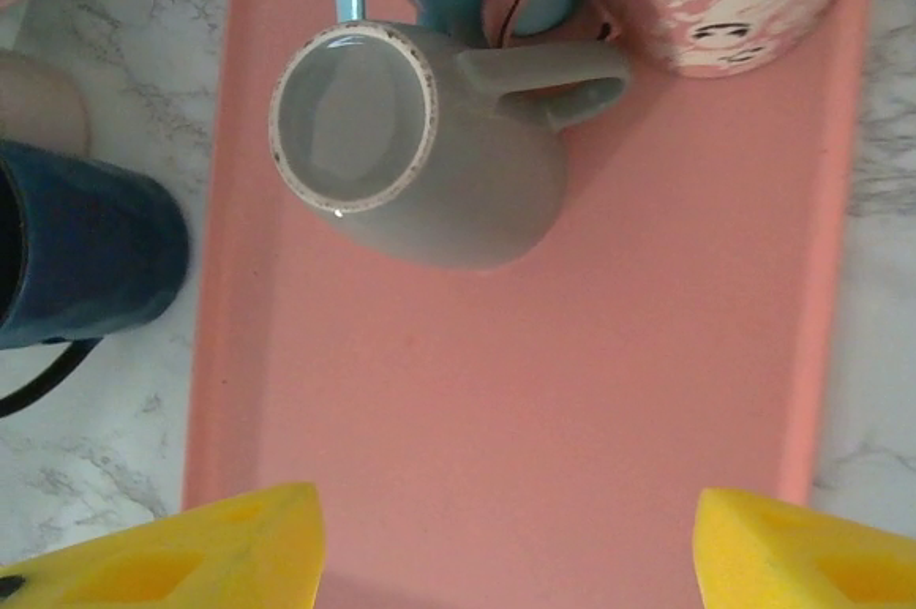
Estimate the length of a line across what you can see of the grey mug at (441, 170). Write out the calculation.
Physical size: about 7.1 cm
Opposite edges: (432, 264), (455, 41)
Size in the image = sqrt((455 - 432)^2 + (264 - 41)^2) = 224 px
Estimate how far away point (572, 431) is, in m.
0.252
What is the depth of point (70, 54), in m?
0.335
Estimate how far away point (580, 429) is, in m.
0.251
